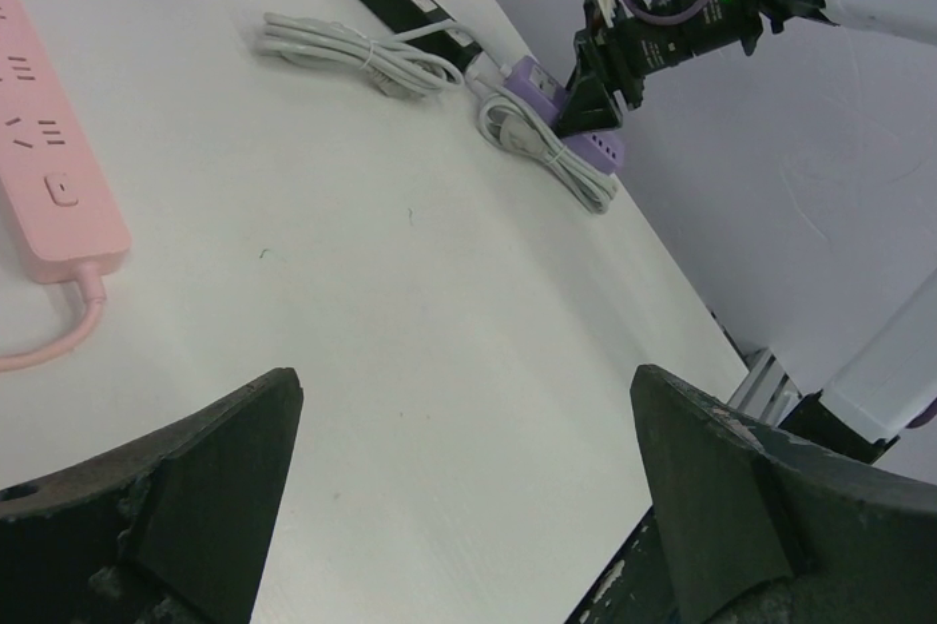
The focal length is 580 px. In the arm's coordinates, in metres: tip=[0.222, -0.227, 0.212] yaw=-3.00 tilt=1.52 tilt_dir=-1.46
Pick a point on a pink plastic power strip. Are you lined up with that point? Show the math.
Pink plastic power strip: at (72, 235)
Where the gripper would land, going straight down: (238, 543)
Gap right in the image ≈ -0.117 m
Gap up in the image ≈ 0.121 m
Image right, in the arm's axes = (cos(yaw), sin(yaw)) = (cos(-3.00), sin(-3.00)) = (-0.990, -0.141)
Image up, in the arm's axes = (-sin(yaw), cos(yaw)) = (0.141, -0.990)
Move = gap right × image right + gap up × image up = -0.117 × (-0.990, -0.141) + 0.121 × (0.141, -0.990) = (0.133, -0.103) m
Goal = tip + move = (0.222, -0.227) + (0.133, -0.103) = (0.355, -0.330) m
Distance to move = √(0.133² + (-0.103)²) = 0.168 m
Lined up (within 0.02 m)? 0.168 ≥ 0.02, so no
